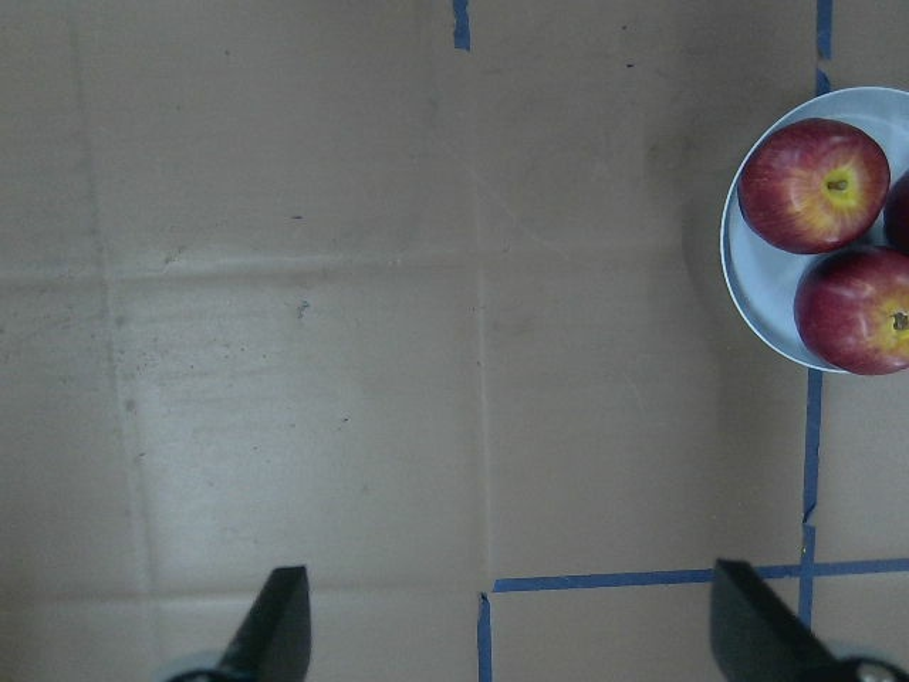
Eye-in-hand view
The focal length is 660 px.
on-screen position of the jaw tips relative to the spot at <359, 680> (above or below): above
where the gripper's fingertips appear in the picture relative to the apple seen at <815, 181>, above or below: below
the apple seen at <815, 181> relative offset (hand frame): 18.7 cm to the right, 12.6 cm up, 22.4 cm forward
